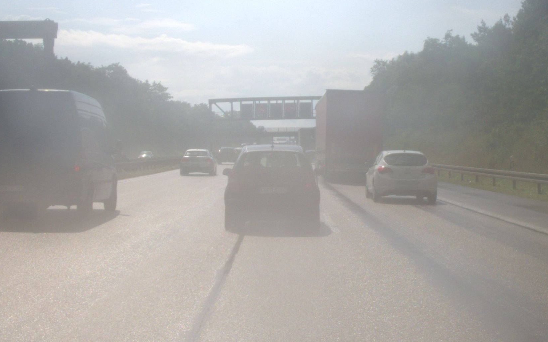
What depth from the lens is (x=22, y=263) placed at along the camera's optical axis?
14774 mm

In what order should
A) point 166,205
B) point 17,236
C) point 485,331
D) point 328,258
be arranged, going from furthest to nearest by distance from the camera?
1. point 166,205
2. point 17,236
3. point 328,258
4. point 485,331

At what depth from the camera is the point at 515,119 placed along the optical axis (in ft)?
216

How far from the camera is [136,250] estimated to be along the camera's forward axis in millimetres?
16434

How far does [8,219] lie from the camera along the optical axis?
71.5 ft

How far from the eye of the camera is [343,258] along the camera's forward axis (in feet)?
50.4

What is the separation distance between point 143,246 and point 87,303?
6.69 metres

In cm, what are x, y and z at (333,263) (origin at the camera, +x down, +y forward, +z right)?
(122, 1503, 78)

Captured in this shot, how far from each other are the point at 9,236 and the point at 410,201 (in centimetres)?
1539

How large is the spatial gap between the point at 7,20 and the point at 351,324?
1570 inches

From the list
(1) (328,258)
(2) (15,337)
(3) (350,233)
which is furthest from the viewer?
(3) (350,233)

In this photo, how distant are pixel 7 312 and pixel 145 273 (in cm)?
343

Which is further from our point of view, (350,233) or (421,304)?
(350,233)

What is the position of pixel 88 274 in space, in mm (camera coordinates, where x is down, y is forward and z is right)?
(1233, 13687, -2219)

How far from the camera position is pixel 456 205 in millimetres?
30554

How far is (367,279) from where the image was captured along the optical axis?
1321 centimetres

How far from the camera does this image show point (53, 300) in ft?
36.8

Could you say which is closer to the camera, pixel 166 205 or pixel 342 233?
pixel 342 233

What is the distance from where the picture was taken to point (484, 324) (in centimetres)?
1006

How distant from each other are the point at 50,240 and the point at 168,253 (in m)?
3.27

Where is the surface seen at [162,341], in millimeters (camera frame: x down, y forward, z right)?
(1339, 9042, -880)

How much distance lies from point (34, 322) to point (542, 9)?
2595 inches

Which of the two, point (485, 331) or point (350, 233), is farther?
point (350, 233)
